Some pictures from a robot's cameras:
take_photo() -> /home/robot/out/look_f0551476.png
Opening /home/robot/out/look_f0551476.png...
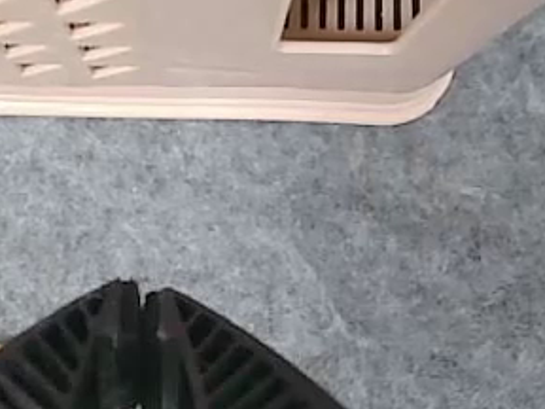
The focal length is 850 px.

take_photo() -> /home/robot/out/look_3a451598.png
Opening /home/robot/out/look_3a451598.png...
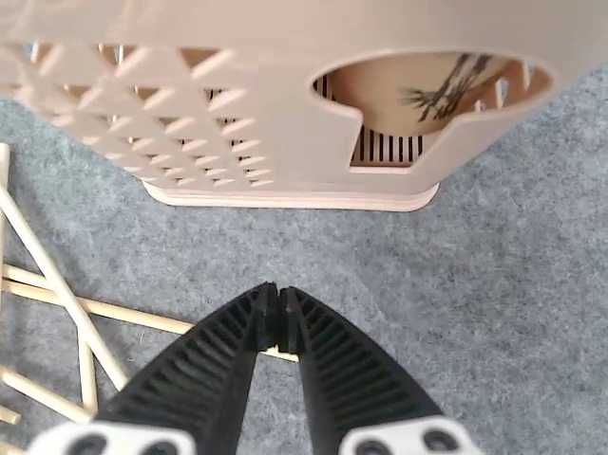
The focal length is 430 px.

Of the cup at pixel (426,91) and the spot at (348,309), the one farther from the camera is the spot at (348,309).
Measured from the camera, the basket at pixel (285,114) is 4 inches away.
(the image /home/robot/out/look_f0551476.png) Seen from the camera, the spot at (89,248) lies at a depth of 8 inches.
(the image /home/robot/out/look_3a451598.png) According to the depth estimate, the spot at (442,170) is 6 inches from the camera.
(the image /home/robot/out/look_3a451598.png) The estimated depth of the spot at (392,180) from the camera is 6 inches.
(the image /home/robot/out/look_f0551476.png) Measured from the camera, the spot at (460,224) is 8 inches away.
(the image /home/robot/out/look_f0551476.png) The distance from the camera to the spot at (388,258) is 8 inches.
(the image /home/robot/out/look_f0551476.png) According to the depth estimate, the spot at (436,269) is 8 inches from the camera.
